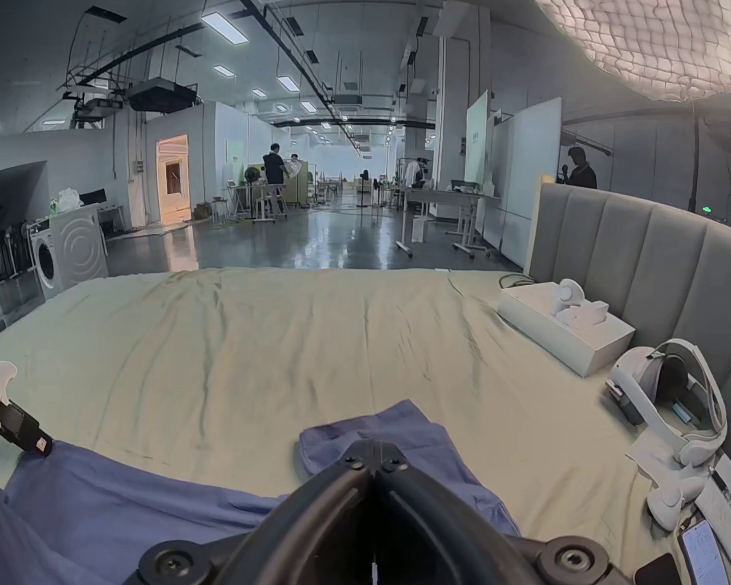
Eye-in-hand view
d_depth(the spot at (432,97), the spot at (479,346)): 5.49 m
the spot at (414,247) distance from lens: 3.56 m
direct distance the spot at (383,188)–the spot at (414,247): 3.25 m
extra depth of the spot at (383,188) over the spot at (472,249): 2.66 m
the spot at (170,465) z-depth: 0.25 m
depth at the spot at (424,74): 5.59 m
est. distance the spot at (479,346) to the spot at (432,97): 7.51 m
